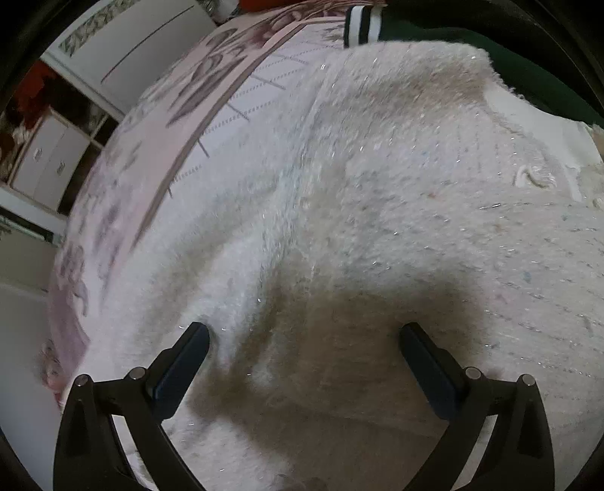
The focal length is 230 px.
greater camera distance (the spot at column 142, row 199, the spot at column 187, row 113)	the spot at column 187, row 113
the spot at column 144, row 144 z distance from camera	31 centimeters
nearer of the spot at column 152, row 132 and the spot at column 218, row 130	the spot at column 218, row 130
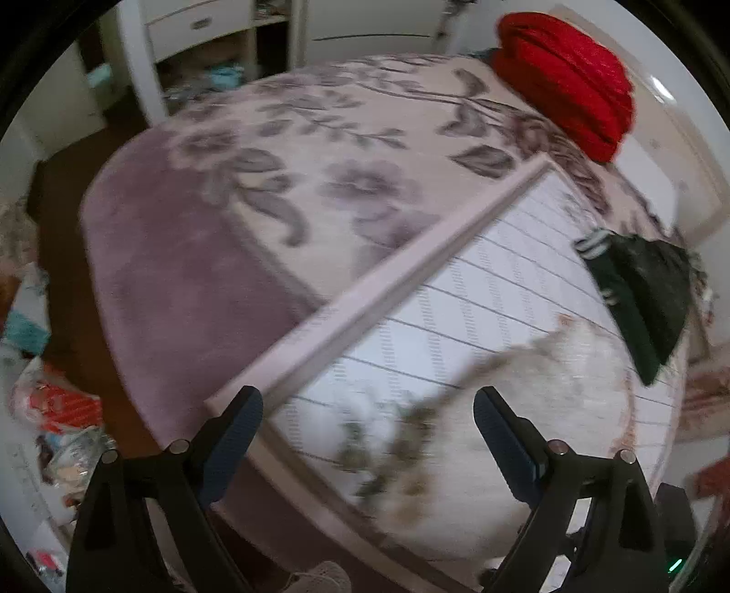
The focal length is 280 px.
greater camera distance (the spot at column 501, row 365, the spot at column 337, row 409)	the spot at column 501, row 365
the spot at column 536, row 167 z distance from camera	50 centimeters
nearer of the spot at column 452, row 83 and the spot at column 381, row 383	the spot at column 381, row 383
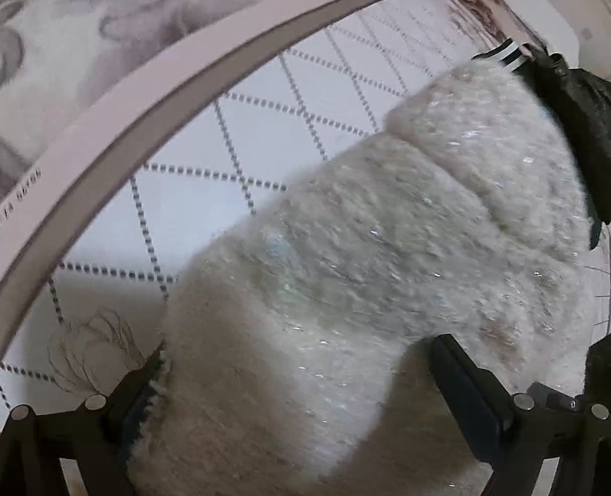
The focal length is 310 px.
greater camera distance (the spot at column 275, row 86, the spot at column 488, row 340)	the spot at column 275, row 86
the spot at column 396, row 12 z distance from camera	27 centimeters
